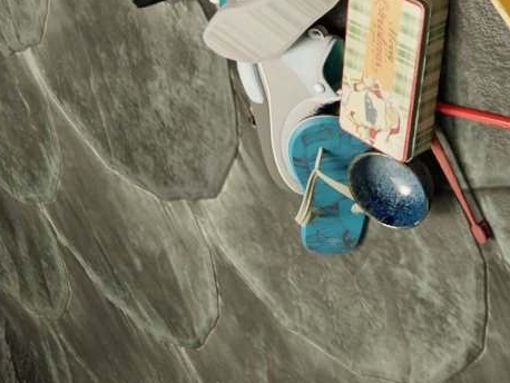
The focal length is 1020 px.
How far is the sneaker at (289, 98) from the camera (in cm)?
131.9
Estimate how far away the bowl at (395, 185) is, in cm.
127.2
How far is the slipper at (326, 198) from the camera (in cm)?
134.3
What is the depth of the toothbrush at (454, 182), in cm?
122.7
